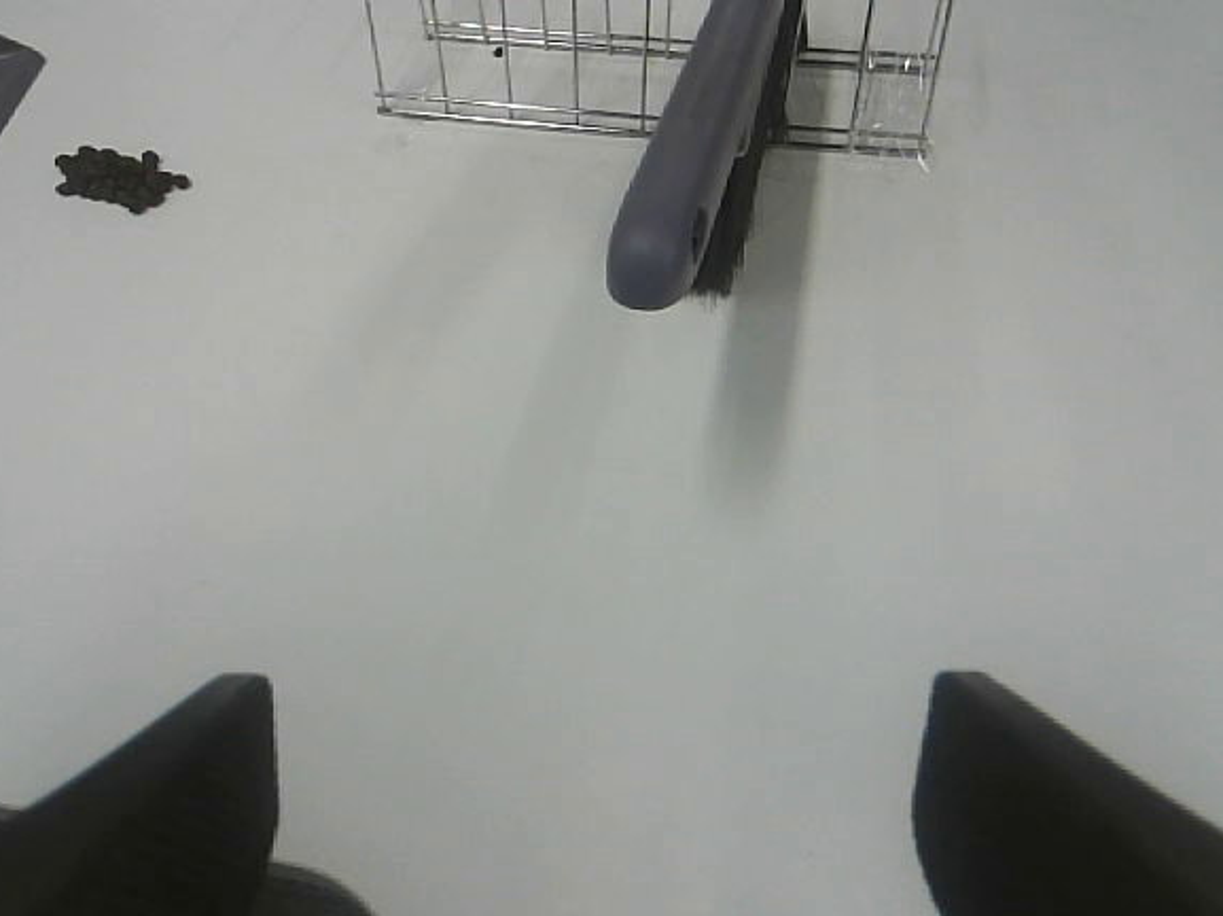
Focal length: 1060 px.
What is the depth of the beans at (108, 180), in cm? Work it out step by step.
True size: about 6.7 cm
Endpoints: (63, 177), (190, 186)
Size in pixels = sqrt((190 - 63)^2 + (186 - 177)^2) = 127 px
Depth = focal length * true size / size in pixels = 1060 * 6.7 / 127 = 55.9 cm
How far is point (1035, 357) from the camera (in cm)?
45.8
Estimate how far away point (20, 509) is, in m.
0.421
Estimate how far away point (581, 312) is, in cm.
48.2
